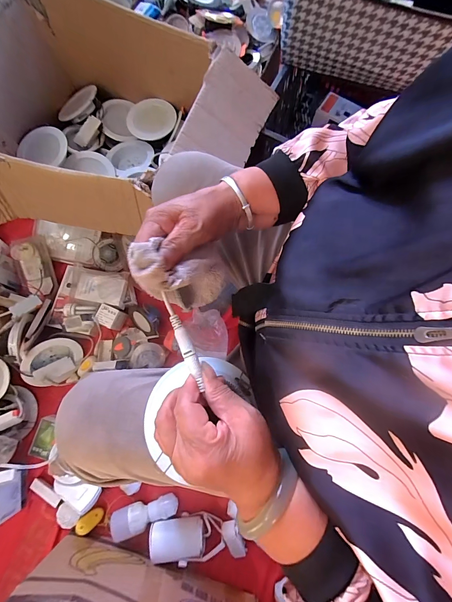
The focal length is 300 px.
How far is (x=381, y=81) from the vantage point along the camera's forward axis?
62.3cm

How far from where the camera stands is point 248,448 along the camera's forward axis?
0.236 metres

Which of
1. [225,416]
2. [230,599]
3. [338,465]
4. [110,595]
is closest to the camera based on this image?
[338,465]

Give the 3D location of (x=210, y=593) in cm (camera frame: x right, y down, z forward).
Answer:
(-3.2, 59.5, 65.1)

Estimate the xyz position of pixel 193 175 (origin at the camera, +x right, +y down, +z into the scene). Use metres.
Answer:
(-0.045, -0.172, 0.396)

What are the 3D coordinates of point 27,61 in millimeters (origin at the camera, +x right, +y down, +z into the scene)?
(-496, -601, 710)

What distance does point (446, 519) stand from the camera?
15.9 cm

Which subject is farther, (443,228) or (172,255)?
(172,255)

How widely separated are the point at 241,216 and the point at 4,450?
732 mm

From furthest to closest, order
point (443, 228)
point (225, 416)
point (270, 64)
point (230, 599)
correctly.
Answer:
1. point (270, 64)
2. point (230, 599)
3. point (225, 416)
4. point (443, 228)

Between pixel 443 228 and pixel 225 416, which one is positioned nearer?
pixel 443 228

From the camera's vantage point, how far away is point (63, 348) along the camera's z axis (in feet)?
2.538

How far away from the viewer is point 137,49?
676 millimetres

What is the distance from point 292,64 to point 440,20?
0.295m

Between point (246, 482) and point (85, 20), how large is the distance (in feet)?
3.145

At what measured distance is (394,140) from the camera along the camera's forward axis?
19.0 cm

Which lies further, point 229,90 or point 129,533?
point 129,533

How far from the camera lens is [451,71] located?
0.167 meters

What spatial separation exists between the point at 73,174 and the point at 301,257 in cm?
50.6

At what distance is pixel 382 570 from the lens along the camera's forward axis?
17.7cm

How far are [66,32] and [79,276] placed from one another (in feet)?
2.007

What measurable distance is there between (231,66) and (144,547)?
3.460 feet

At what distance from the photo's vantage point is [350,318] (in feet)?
0.678
